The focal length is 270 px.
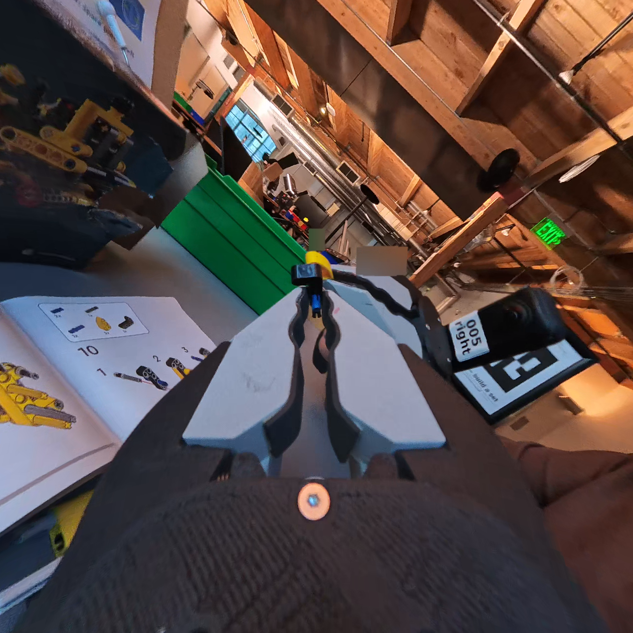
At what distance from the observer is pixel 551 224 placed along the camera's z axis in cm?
331.6

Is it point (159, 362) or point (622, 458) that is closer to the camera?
point (159, 362)

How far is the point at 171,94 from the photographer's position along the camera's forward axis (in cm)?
27.1

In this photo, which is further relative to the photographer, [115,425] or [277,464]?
[277,464]

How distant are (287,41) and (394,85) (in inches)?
67.84

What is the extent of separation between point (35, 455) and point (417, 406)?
0.115 m

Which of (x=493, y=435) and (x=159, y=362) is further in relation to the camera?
(x=159, y=362)

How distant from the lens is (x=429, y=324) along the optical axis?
8.97 inches

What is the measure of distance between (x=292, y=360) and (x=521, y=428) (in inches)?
232.58

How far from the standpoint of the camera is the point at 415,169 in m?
3.755

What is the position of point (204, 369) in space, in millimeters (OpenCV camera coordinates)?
(-35, 17, 84)

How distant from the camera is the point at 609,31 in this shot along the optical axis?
1987 mm

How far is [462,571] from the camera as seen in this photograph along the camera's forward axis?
4.2cm

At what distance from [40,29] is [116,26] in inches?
5.93

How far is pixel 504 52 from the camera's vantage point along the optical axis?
244.0 centimetres

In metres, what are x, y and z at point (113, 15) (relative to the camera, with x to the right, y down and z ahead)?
(-0.143, -0.213, 0.188)

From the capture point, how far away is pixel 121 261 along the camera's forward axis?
0.765 ft
